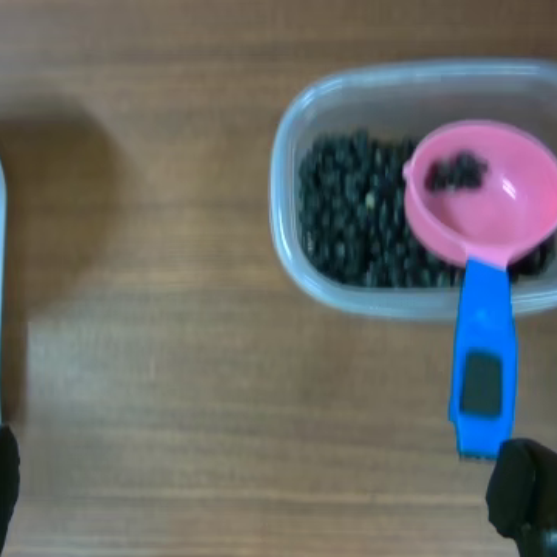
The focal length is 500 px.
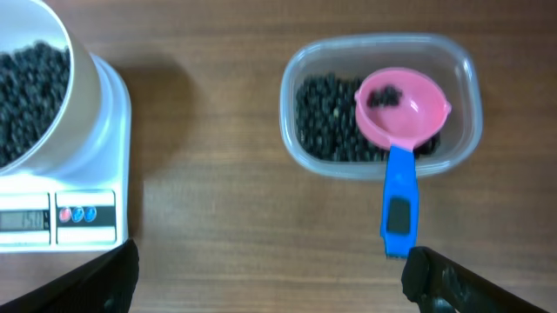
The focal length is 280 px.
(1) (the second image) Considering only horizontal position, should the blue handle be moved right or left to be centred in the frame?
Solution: left
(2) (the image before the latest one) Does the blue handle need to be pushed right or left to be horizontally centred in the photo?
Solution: left
